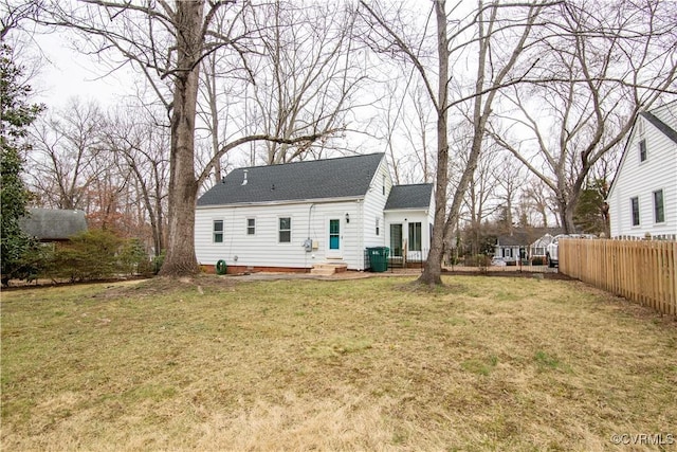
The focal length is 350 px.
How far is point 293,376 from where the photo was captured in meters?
3.44

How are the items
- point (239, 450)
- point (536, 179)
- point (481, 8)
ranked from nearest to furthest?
point (239, 450)
point (481, 8)
point (536, 179)

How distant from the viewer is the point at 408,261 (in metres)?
16.5

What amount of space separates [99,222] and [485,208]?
3314cm

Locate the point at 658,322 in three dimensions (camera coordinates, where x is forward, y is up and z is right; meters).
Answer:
(5.50, -1.53, 5.08)

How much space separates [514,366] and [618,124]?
20.1 meters

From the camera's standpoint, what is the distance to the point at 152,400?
9.62 ft

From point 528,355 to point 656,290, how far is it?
167 inches

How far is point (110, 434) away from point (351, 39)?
8.87 meters

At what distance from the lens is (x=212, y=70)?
20.1 meters

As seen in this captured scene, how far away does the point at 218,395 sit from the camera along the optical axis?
3029 mm

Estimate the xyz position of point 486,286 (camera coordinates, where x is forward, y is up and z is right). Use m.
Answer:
(9.58, -1.67, 4.09)

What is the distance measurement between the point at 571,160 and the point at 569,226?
11310 millimetres

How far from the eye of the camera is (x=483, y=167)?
3019 cm

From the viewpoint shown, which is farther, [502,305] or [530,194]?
[530,194]

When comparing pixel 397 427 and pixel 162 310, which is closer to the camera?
pixel 397 427

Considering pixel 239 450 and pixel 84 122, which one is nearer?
pixel 239 450

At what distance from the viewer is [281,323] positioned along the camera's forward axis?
552 cm

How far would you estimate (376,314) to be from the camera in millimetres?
6133

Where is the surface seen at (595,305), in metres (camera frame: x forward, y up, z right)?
(7.00, -1.60, 5.19)

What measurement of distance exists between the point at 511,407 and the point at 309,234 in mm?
12814

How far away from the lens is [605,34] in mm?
5957

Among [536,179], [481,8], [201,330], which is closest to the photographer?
[201,330]
